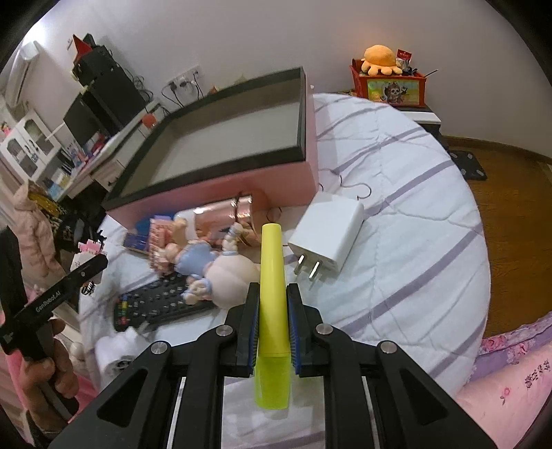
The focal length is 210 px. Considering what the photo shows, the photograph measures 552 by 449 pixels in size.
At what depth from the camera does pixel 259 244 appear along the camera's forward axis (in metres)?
0.164

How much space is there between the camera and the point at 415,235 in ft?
0.433

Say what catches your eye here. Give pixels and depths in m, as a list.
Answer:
- black remote (162, 304): 0.167 m
- yellow marker (272, 276): 0.111 m
- white charger (328, 235): 0.139 m
- striped bed cover (397, 221): 0.143 m
- doll (207, 263): 0.148 m
- pink box (221, 187): 0.175 m

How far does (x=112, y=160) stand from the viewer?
79.5cm

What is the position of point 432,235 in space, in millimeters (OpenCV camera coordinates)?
(120, -2, 126)

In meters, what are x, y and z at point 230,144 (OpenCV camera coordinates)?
(-0.059, -0.132, 0.279)

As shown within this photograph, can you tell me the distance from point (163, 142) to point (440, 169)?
0.433m

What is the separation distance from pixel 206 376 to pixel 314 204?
13.4 cm

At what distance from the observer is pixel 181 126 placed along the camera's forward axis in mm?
357

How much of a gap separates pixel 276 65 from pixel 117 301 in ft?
3.840

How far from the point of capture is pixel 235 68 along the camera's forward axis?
86.3 centimetres

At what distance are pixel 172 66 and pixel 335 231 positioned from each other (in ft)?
4.417

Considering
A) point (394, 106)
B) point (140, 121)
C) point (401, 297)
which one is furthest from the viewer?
point (140, 121)

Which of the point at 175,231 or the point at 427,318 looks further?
the point at 175,231

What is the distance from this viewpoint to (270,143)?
246 mm

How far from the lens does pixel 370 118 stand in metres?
0.214

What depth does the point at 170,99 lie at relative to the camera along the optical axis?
3.333 feet

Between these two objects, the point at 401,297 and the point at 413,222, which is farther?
the point at 413,222
